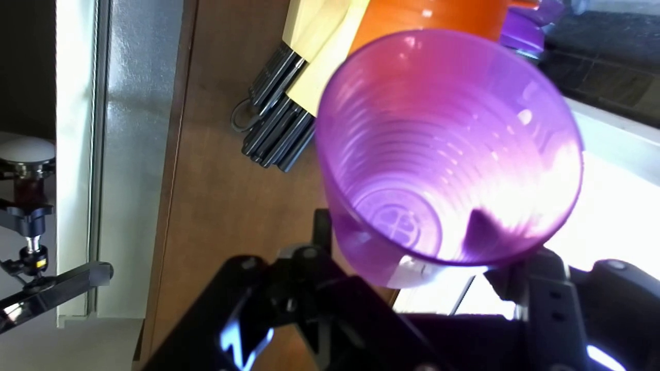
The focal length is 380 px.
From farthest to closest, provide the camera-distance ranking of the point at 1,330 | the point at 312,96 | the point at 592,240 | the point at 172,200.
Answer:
1. the point at 172,200
2. the point at 592,240
3. the point at 312,96
4. the point at 1,330

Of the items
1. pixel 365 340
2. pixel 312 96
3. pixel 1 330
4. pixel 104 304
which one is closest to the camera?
pixel 365 340

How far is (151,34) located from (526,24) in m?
0.583

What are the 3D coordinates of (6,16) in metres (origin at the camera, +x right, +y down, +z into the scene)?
(-1.876, -0.984, 2.177)

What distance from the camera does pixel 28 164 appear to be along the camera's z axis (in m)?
2.243

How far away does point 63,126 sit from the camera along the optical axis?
0.693 metres

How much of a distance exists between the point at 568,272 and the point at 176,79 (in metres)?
0.683

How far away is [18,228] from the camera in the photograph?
1.488 ft

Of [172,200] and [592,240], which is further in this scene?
[172,200]

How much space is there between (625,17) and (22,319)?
869 mm

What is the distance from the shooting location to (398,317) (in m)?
0.087

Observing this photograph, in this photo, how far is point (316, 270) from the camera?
0.112 m

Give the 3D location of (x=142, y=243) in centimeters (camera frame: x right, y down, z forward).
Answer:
(-42.1, 12.4, 83.8)

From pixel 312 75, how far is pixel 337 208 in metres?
0.501

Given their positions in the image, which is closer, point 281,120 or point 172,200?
point 281,120

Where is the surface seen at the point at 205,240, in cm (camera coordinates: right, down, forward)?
(-27.6, 11.4, 82.0)

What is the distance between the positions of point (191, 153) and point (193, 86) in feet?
0.427

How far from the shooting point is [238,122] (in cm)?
69.2

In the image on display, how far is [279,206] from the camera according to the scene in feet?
2.674

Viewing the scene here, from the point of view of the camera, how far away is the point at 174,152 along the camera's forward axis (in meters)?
0.722

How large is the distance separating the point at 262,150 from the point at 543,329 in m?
0.592

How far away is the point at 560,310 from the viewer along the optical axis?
0.290ft

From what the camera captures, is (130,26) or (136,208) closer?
(130,26)
